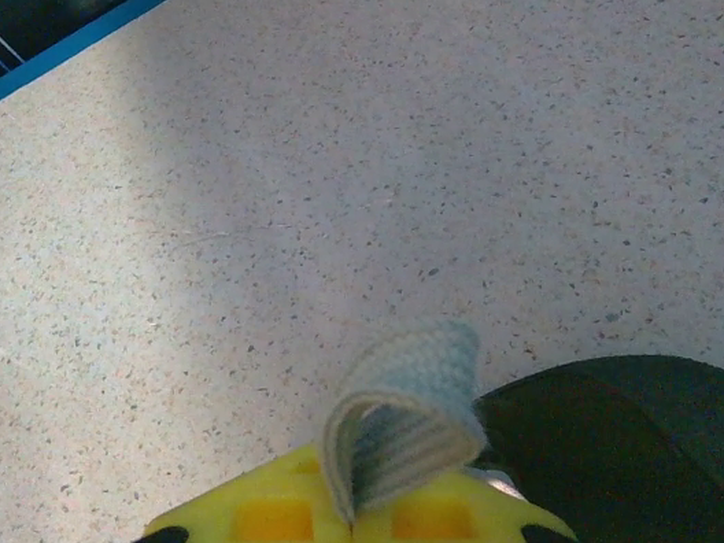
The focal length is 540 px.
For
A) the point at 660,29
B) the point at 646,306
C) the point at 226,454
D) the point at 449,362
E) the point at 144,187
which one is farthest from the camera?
the point at 144,187

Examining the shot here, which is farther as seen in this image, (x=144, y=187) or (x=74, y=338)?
(x=144, y=187)

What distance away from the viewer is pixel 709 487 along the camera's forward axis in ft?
0.56

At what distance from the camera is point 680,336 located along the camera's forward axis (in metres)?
0.23

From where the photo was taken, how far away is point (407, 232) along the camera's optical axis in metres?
0.29

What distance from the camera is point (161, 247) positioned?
344 mm

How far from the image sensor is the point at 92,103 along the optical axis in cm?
44.8

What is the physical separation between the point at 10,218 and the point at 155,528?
0.43 meters

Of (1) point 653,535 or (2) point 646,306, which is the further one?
(2) point 646,306

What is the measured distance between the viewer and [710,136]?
26.9 cm

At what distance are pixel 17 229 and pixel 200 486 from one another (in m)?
0.27

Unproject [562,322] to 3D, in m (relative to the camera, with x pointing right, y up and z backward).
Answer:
(0.091, -0.023, -0.247)

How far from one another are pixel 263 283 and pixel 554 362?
0.16 m

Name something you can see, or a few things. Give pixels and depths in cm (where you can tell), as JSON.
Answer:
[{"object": "shoe", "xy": [645, 462], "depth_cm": 17.8}, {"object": "lace", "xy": [405, 407]}]

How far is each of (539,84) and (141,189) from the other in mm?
272

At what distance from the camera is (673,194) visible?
0.854 ft

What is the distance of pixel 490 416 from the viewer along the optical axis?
0.663 ft

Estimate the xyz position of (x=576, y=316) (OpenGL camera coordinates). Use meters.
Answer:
(0.097, -0.020, -0.247)
